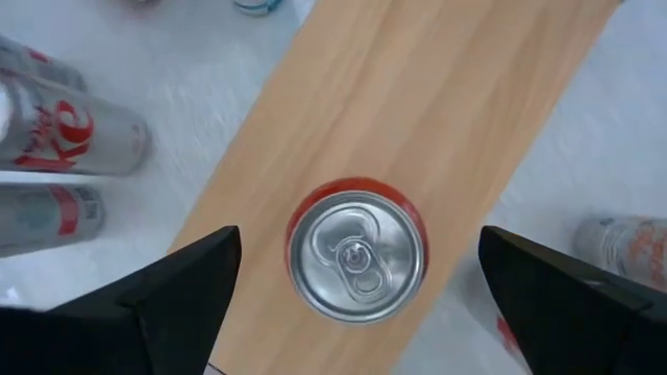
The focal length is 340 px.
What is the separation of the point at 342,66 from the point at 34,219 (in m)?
0.255

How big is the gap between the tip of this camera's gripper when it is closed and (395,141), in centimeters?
16.2

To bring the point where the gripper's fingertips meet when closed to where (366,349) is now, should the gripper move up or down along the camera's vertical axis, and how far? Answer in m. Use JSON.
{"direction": "down", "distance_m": 0.104}

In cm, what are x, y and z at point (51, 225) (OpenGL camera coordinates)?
(-21.9, -2.9, -25.8)

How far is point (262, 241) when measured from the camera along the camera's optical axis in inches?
10.36

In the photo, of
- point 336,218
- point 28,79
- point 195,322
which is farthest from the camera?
point 28,79

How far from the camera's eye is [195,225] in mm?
268

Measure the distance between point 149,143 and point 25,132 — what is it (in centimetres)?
11.0

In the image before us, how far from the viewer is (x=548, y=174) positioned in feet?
0.951

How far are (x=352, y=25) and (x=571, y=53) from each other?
0.541 ft

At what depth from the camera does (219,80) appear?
30.7 centimetres

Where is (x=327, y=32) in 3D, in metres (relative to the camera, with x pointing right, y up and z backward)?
(-0.004, 0.120, -0.260)

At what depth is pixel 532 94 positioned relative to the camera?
0.250 metres

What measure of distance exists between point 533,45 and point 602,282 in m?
0.244

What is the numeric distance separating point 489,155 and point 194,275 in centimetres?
23.4

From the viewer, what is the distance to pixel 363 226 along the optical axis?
0.149 meters

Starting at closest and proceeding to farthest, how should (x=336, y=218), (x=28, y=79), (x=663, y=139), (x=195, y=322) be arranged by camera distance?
(x=195, y=322) → (x=336, y=218) → (x=28, y=79) → (x=663, y=139)

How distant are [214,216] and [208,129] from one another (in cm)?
8.8

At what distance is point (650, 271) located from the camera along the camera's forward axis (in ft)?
0.698

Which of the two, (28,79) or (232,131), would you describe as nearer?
(28,79)

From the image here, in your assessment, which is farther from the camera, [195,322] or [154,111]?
[154,111]

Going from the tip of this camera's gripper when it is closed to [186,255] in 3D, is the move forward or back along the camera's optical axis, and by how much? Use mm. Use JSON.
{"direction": "back", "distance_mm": 28}

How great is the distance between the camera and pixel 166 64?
0.310 m

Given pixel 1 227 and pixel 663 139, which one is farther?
pixel 663 139

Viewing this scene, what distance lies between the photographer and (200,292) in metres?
0.080

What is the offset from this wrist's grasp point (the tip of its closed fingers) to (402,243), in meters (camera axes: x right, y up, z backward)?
(0.020, -0.006, -0.039)

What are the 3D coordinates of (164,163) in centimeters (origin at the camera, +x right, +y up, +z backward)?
(-15.6, 2.3, -31.0)
